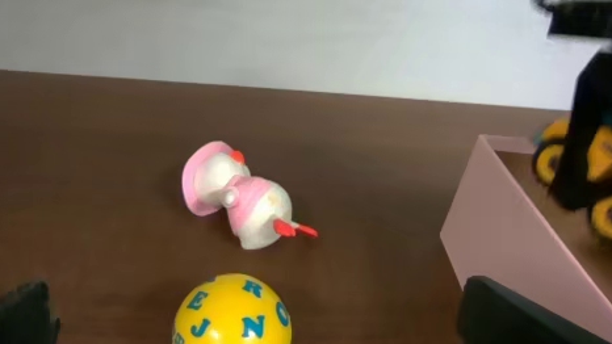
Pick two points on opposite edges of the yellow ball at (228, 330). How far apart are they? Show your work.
Physical size ≈ 6.5 cm
Edges: (174, 330), (290, 330)
Size in pixels = 290 − 174 = 116 px
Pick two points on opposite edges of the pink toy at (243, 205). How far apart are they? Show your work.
Physical size ≈ 10.0 cm
Edges: (189, 159), (278, 235)
Size in pixels = √((278 − 189)² + (235 − 159)²) = 117 px
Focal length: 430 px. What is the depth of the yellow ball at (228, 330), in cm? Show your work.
Depth = focal length × physical size / size in pixels = 430 × 6.5 / 116 = 24.1 cm
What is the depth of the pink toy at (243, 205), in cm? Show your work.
Depth = focal length × physical size / size in pixels = 430 × 10.0 / 117 = 36.8 cm
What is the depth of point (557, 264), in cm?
22.6
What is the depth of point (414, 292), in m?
0.318
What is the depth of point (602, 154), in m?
0.228
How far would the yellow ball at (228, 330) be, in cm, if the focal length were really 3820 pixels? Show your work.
Depth = focal length × physical size / size in pixels = 3820 × 6.5 / 116 = 214.1 cm
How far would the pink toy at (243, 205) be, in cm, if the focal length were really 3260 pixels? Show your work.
Depth = focal length × physical size / size in pixels = 3260 × 10.0 / 117 = 278.6 cm
